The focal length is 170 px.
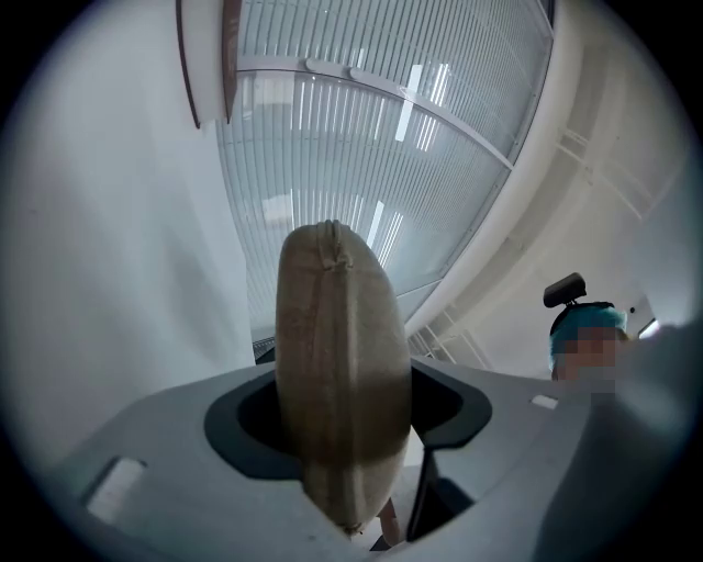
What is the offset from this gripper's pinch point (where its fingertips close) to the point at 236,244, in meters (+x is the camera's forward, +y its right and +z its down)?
(0.299, -0.330, -0.145)

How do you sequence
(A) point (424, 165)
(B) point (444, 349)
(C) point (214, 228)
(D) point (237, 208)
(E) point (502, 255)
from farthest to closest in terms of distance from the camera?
(B) point (444, 349)
(E) point (502, 255)
(A) point (424, 165)
(D) point (237, 208)
(C) point (214, 228)

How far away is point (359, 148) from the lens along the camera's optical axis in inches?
16.16

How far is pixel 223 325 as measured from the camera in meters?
0.221

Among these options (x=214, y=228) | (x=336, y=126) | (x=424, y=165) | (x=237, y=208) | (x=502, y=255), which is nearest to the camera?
(x=214, y=228)

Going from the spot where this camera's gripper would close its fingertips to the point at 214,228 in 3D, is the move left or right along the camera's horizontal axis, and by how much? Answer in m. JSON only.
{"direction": "left", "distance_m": 0.258}

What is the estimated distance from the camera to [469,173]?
655 millimetres

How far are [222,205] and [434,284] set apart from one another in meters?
1.674

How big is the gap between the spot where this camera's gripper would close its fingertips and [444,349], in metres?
3.475

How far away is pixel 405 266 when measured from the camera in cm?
101.5

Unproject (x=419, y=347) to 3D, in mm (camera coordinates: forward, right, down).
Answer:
(3141, 1417, 1480)

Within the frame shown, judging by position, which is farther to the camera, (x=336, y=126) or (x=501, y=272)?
(x=501, y=272)

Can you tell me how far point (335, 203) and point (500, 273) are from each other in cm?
251.3

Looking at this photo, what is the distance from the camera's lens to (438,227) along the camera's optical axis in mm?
881

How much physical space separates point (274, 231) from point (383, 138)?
0.446 m

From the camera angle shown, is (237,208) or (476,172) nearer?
(237,208)

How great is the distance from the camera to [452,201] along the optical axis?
2.493 feet

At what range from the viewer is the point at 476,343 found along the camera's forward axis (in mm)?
2212

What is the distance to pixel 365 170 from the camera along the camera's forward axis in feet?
1.548

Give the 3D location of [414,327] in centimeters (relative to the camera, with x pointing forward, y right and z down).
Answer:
(270.0, 110.8, 89.3)

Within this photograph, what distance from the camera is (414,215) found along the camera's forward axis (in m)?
0.719

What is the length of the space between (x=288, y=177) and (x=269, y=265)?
31.7cm

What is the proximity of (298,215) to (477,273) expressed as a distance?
2.662 metres

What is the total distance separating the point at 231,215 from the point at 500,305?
2.880 metres

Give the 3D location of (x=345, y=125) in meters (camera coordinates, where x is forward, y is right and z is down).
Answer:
(0.347, -0.014, -0.400)

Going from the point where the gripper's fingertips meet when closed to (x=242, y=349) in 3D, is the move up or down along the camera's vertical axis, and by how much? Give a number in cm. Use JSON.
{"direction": "down", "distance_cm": 8.9}

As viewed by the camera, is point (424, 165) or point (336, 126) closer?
point (336, 126)
